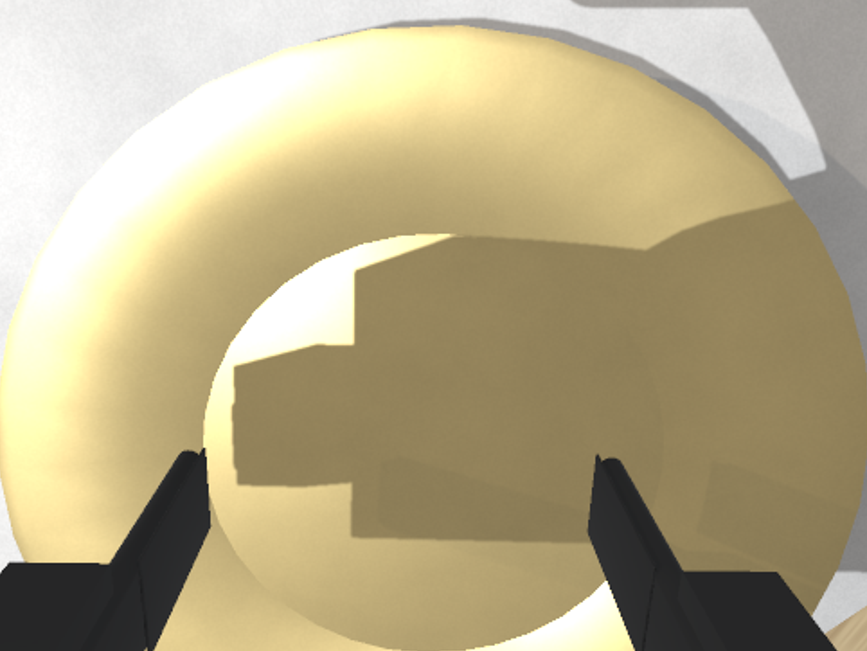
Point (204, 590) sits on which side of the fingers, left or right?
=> left
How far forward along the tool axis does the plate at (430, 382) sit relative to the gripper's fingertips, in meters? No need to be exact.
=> 0.02
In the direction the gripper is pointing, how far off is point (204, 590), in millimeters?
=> 17
